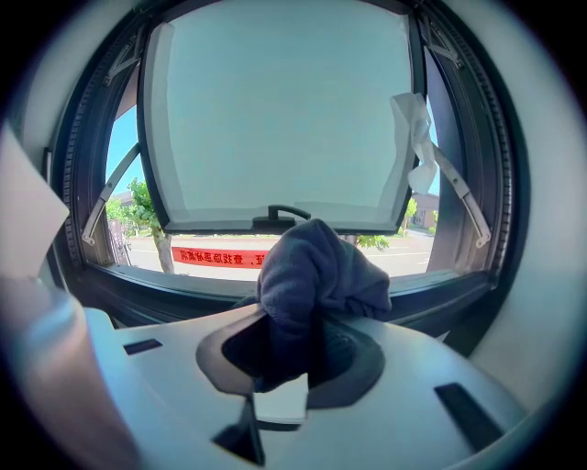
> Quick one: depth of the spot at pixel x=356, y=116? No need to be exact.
26 centimeters
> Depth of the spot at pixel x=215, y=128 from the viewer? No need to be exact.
27 centimeters
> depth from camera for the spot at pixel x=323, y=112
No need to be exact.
26 centimeters
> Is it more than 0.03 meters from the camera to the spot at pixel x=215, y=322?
yes
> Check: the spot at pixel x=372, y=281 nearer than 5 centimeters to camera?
no
